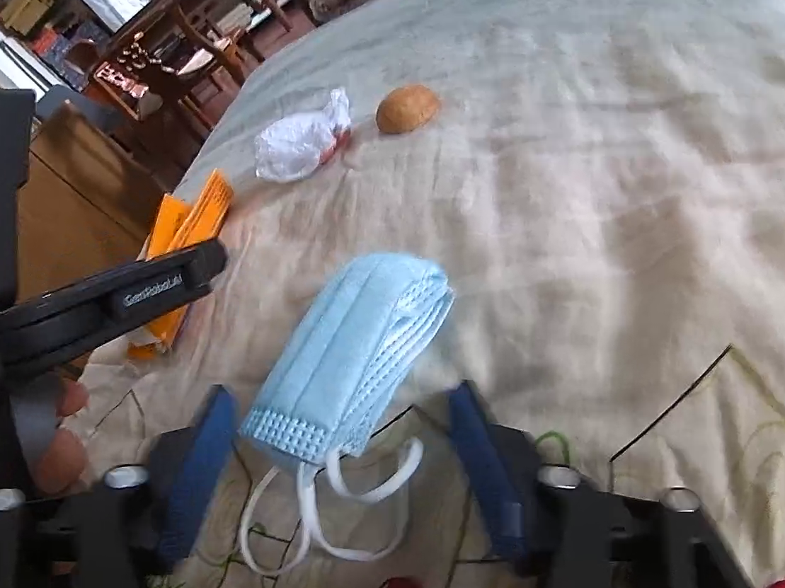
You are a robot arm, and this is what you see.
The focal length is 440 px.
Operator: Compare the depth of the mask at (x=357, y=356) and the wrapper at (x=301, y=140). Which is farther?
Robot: wrapper
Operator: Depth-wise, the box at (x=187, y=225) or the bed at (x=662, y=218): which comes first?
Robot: bed
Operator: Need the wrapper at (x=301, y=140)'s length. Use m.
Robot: 0.055
